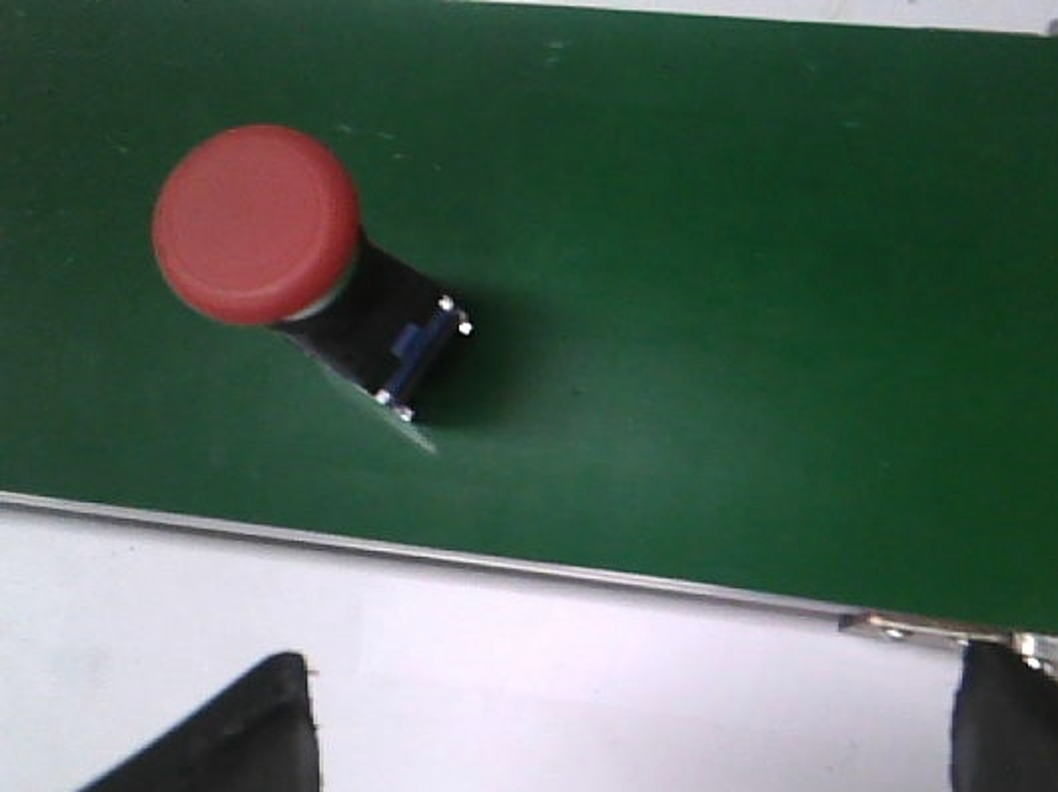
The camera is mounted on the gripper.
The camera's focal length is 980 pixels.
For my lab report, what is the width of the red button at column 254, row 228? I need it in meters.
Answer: 0.036
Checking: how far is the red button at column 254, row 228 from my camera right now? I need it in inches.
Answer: 6.7
